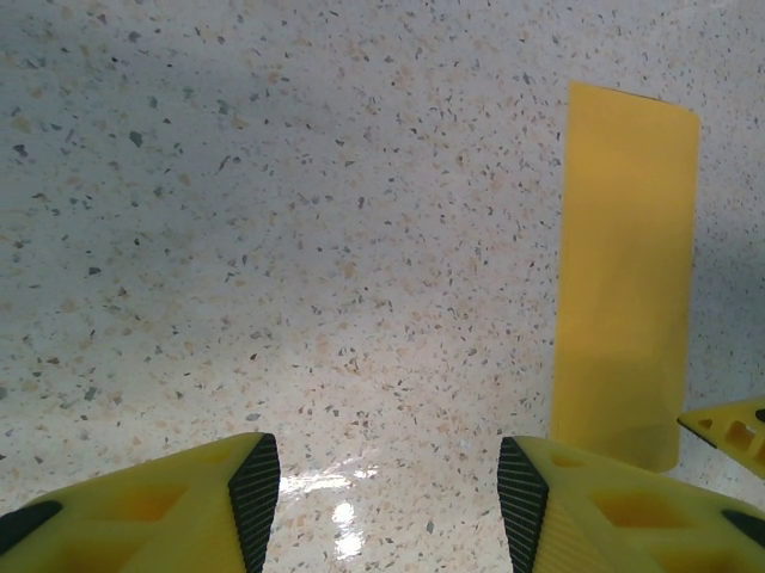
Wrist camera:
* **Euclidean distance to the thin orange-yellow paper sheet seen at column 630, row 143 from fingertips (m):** 0.215
